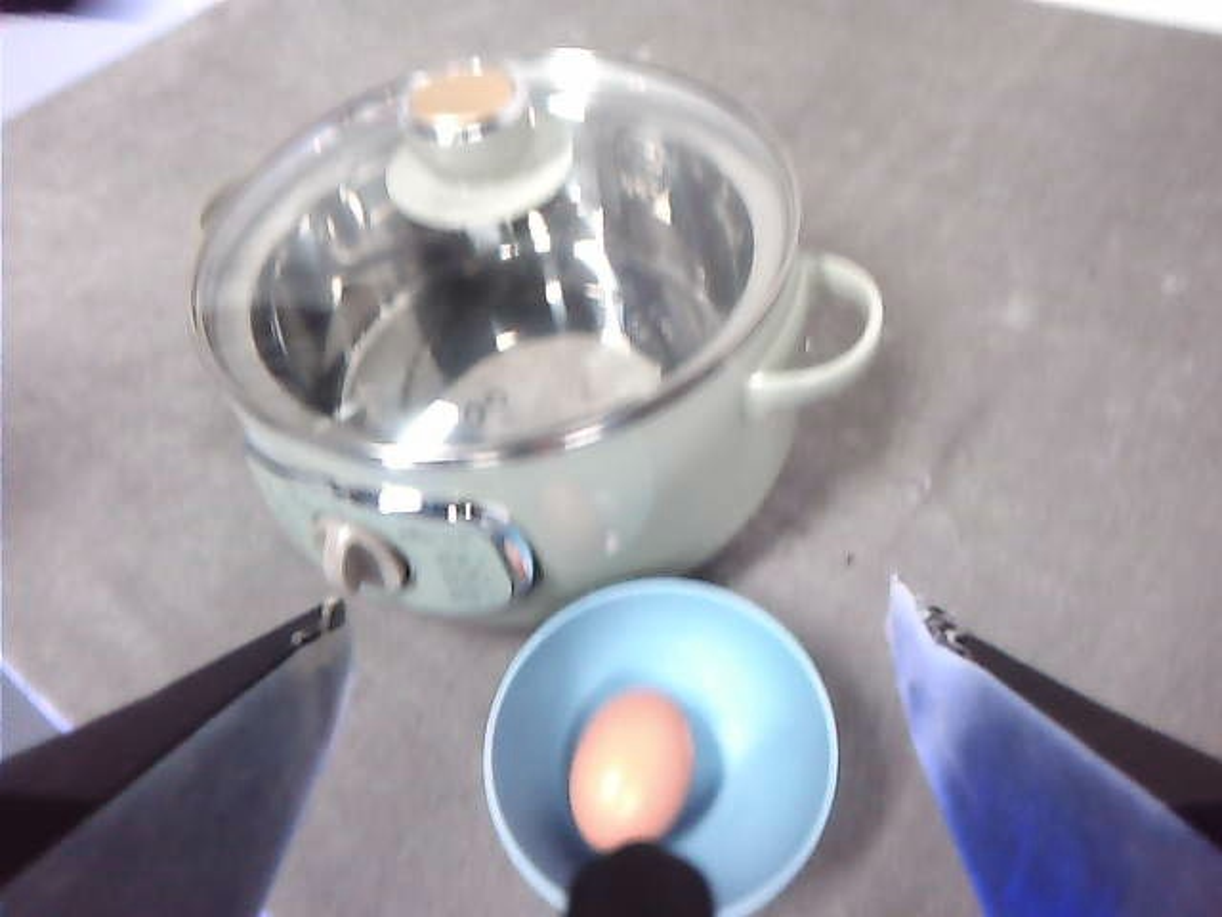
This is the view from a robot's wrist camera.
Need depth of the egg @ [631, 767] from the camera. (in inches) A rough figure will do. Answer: Around 12 inches.
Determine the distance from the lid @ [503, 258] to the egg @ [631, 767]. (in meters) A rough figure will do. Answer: Around 0.27 meters.
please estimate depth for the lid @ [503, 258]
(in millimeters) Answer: Around 449 millimeters.
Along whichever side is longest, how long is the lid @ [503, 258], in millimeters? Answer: Around 238 millimeters.
